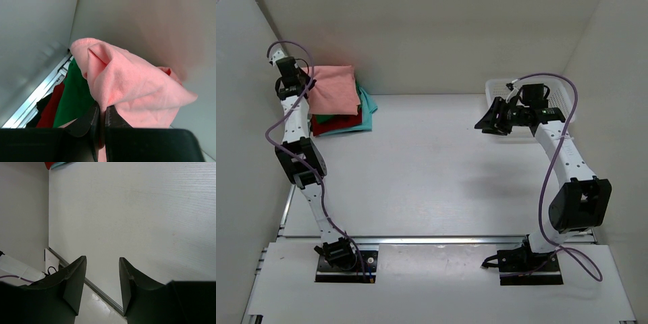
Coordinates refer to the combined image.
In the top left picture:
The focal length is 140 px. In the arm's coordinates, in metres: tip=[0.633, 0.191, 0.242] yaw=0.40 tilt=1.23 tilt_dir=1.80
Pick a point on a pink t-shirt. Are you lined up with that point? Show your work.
Pink t-shirt: pixel (133, 86)
Going straight down, the gripper lands at: (103, 104)
Error right in the picture: about 0.020 m
Error up in the picture: about 0.014 m
Picture right, in the arm's axes = (cos(yaw), sin(yaw)) = (cos(0.40), sin(0.40)) = (0.921, 0.389)
Picture up, in the arm's axes = (-sin(yaw), cos(yaw)) = (-0.389, 0.921)
Move = error right * picture right + error up * picture up = 0.020 * (0.921, 0.389) + 0.014 * (-0.389, 0.921) = (0.013, 0.021) m
Target = tip + move = (0.633, 0.191) + (0.013, 0.021) = (0.646, 0.212) m
Distance to move = sqrt(0.013^2 + 0.021^2) = 0.025 m
Lined up (within 0.02 m)? 0.025 >= 0.02, so no
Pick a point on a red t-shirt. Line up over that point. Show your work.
Red t-shirt: pixel (50, 109)
Going straight down, the gripper lands at: (103, 104)
Error right in the picture: about -0.043 m
Error up in the picture: about 0.020 m (measured in the arm's xy plane; from this camera angle, the point appears below the landing spot)
Picture right, in the arm's axes = (cos(yaw), sin(yaw)) = (cos(0.40), sin(0.40)) = (0.921, 0.389)
Picture up, in the arm's axes = (-sin(yaw), cos(yaw)) = (-0.389, 0.921)
Move = error right * picture right + error up * picture up = -0.043 * (0.921, 0.389) + 0.020 * (-0.389, 0.921) = (-0.047, 0.002) m
Target = tip + move = (0.633, 0.191) + (-0.047, 0.002) = (0.586, 0.193) m
Distance to move = sqrt((-0.047)^2 + 0.002^2) = 0.047 m
Already lined up (within 0.02 m)? 0.047 >= 0.02, so no
